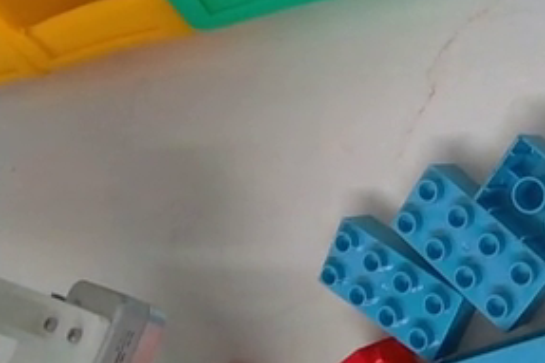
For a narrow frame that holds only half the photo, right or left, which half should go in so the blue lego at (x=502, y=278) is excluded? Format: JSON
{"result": "left"}
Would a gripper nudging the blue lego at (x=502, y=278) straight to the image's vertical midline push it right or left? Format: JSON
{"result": "left"}
